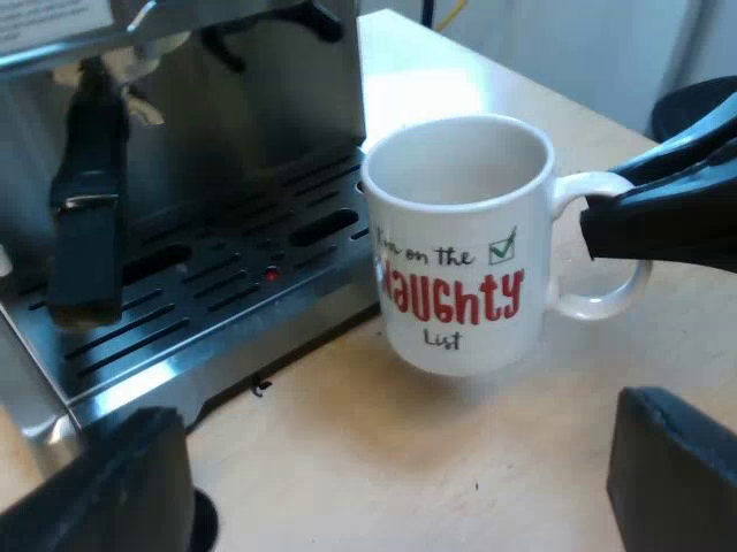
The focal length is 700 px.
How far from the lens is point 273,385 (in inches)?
17.39

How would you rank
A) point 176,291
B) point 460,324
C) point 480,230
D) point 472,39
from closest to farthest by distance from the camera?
point 480,230 → point 460,324 → point 176,291 → point 472,39

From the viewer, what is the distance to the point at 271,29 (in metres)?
0.45

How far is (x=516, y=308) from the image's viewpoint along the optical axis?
0.30 metres

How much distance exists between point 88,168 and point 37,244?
0.17m

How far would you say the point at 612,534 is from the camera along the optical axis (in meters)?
0.38

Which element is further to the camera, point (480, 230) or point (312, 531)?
point (312, 531)

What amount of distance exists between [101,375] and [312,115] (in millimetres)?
245

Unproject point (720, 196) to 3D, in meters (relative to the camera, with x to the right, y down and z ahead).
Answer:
(0.123, -0.035, 0.253)

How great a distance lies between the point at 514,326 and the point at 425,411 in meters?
0.14

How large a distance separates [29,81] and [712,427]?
0.36 m

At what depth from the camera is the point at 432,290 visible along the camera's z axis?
29.1cm

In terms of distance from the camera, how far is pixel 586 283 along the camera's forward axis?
0.53 metres

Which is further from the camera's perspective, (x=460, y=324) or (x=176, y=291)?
(x=176, y=291)

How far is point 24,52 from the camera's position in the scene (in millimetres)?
253

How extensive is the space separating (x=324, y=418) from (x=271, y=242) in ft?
0.39

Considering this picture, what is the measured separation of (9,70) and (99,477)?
0.22 meters

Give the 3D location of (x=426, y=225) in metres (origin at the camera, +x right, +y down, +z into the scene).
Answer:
(0.019, -0.026, 0.270)

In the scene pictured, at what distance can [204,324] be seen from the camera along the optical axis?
0.40 meters

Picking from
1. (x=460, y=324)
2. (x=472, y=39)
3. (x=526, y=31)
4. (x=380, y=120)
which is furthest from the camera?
(x=472, y=39)

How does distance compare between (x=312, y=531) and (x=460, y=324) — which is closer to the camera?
(x=460, y=324)

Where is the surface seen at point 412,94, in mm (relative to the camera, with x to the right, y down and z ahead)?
(36, -208, 731)

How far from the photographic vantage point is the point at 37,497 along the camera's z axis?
8.6 cm
